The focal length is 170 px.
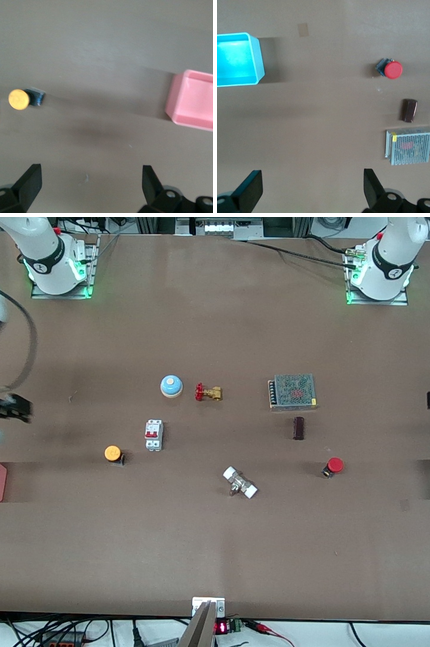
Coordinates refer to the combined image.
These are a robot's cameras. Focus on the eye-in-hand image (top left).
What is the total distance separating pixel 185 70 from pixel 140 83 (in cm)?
10.9

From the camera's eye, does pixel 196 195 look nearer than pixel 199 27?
No

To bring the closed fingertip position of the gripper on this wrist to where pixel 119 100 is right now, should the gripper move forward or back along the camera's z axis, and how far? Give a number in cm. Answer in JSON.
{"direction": "forward", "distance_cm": 24.4}

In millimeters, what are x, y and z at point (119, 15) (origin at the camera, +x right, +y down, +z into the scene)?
(29, -198, 374)

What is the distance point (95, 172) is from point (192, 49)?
377mm

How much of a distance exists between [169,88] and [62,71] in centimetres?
25.3

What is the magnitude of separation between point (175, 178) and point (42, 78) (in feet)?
1.371

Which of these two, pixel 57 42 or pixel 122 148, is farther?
pixel 122 148

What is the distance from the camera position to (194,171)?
445mm

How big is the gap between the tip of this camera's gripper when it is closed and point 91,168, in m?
0.289

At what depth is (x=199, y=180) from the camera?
0.450m

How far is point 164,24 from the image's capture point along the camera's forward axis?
0.380 metres

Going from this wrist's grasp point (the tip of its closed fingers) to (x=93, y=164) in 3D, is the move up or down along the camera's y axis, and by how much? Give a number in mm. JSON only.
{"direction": "down", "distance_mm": 85}

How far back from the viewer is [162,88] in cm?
40.6

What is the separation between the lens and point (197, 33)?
0.385 metres

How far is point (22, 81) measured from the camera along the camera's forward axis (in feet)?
1.285

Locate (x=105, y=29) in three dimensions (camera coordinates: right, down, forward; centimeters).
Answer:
(-0.4, -17.1, 37.8)

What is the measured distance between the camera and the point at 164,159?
0.437 m

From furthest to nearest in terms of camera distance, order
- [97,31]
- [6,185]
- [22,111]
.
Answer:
[6,185], [22,111], [97,31]

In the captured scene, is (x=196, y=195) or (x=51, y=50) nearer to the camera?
(x=51, y=50)

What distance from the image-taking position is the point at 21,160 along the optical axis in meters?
0.425

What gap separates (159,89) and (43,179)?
36.9 cm

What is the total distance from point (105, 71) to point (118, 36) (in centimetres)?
8.1

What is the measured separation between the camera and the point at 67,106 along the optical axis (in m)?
0.405

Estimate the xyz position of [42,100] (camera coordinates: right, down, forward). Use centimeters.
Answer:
(-14.9, -1.3, 39.8)

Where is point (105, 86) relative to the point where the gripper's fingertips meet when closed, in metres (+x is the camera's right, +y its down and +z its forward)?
(0.011, -0.106, 0.237)

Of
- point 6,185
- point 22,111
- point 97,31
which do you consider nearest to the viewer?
point 97,31
